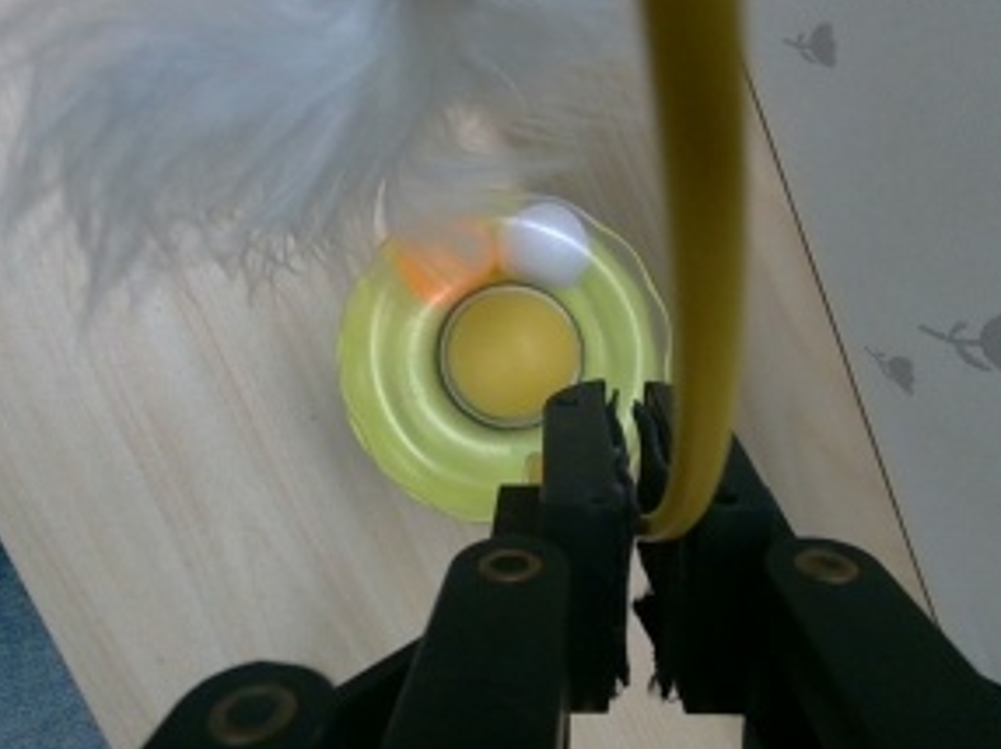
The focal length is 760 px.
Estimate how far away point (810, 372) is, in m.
0.263
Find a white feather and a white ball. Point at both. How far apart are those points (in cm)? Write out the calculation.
White feather: pixel (253, 110), depth ≈ 22.4 cm
White ball: pixel (547, 243), depth ≈ 18.6 cm
Gap in the image plane ≈ 9.9 cm
Depth gap = 22.4 - 18.6 = 3.8 cm
Straight-line distance = sqrt(gap in the image plane^2 + depth gap^2) = sqrt(9.9^2 + 3.8^2) = 10.6 cm
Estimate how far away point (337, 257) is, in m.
0.234
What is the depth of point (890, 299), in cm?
22.1
